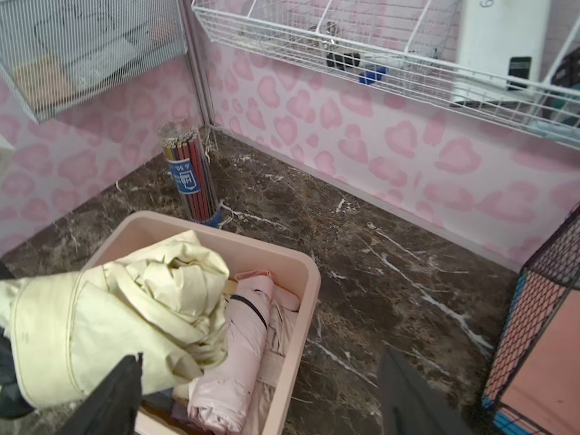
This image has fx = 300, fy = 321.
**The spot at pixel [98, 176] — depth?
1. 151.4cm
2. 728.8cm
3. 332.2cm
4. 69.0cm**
4. 69.0cm

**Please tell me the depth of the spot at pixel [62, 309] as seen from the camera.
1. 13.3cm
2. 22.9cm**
1. 13.3cm

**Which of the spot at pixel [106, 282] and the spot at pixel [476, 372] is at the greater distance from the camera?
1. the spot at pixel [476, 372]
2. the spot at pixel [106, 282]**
1. the spot at pixel [476, 372]

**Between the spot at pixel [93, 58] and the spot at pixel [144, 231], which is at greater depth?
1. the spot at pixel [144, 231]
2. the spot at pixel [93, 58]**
2. the spot at pixel [93, 58]

